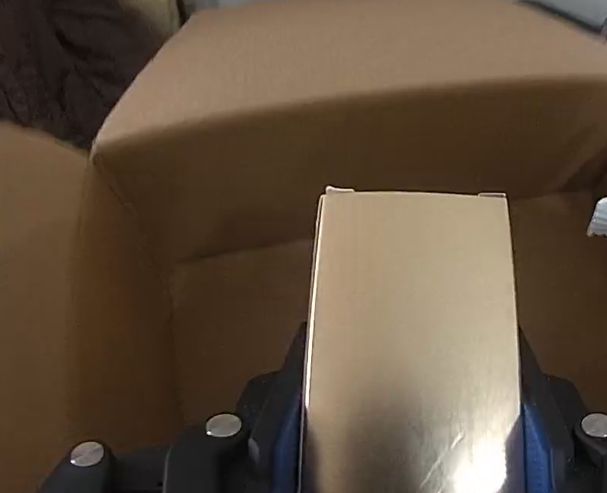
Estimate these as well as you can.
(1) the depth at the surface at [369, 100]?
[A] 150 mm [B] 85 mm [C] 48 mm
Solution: A
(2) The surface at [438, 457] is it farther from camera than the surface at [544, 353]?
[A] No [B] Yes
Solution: A
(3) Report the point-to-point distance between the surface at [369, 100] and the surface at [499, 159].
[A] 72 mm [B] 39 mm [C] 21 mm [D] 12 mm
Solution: A
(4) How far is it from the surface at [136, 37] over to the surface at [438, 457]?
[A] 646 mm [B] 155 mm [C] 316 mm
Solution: A
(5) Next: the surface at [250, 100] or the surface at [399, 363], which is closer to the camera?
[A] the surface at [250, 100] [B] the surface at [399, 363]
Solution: B
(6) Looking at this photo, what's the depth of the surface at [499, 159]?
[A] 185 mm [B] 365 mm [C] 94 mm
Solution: A
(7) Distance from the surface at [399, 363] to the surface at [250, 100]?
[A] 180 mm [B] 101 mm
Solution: B
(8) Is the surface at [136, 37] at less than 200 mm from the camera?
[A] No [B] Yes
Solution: A
